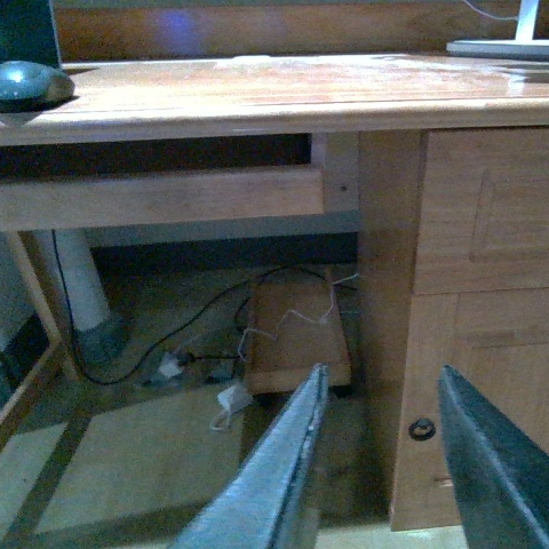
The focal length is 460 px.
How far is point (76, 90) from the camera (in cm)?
52.3
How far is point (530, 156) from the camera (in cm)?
45.5
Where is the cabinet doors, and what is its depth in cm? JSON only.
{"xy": [547, 262], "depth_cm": 53.1}
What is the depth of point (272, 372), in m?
1.046
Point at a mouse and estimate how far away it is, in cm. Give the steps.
Location: (23, 82)
Edge pixels: (28, 62), (28, 111)
Span in pixels = 111 − 62 = 49 px
True span ≈ 4.4 cm
Depth = focal length × true span / span in pixels = 460 × 4.4 / 49 = 41.3 cm
